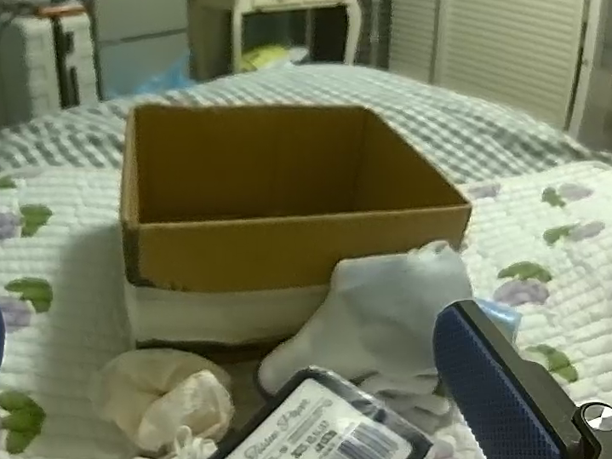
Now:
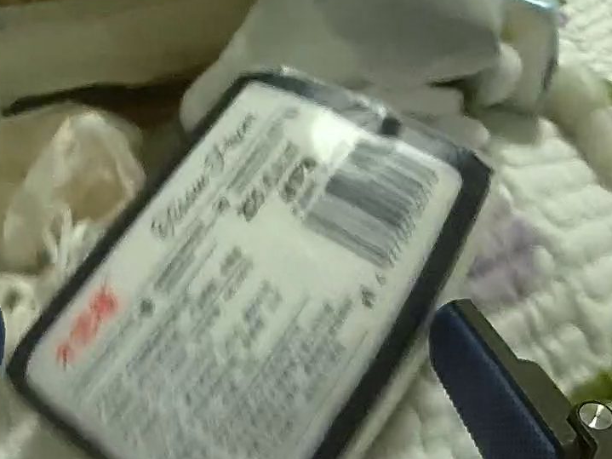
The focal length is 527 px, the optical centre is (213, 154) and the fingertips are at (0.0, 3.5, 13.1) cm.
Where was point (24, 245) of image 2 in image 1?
[154, 441]
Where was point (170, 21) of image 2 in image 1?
[261, 312]
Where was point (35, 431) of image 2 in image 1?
out of view
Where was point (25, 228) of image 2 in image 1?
[157, 433]
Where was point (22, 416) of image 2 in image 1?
out of view
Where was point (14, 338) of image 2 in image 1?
out of view
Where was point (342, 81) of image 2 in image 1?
[362, 372]
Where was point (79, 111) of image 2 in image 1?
[198, 364]
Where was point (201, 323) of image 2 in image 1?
out of view
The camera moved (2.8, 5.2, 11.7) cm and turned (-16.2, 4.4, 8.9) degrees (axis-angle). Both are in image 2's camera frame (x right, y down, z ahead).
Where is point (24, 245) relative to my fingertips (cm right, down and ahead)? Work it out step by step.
Same point in image 1: (154, 441)
Lens distortion: large, but it has little effect on this depth
Without the rotation = (154, 441) rotated by (16.2, -4.4, -8.9) degrees = (151, 279)
Parallax in x = 151 − 24 = 127 px
Pixels from centre = 151 − 213 = -62 px
Depth = (focal length × move right − pixels from centre × move ahead) ÷ parallax = (527 × 2.8 − (-62) × 11.7) ÷ 127 = (1475.6 − (-725.4)) ÷ 127 = 2201 ÷ 127 = 17.3 cm
Right of the camera ≈ -6.6 cm
Down from the camera ≈ 3.2 cm
From the fingertips = (right, down, depth) − fingertips = (-6.6, 3.2, 17.3) − (0.0, 3.5, 13.1) = (-6.6, -0.3, 4.2) cm
If I closed now, would that point be between the fingertips? no
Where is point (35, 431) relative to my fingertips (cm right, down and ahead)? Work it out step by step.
Same point in image 1: out of view, so can't triangulate
Depth ≈ 14.6 cm
Right of the camera ≈ -5.7 cm
Down from the camera ≈ 8.9 cm
From the fingertips = (right, down, depth) − fingertips = (-5.7, 8.9, 14.6) − (0.0, 3.5, 13.1) = (-5.7, 5.4, 1.5) cm
If I closed now, would that point be between the fingertips? no
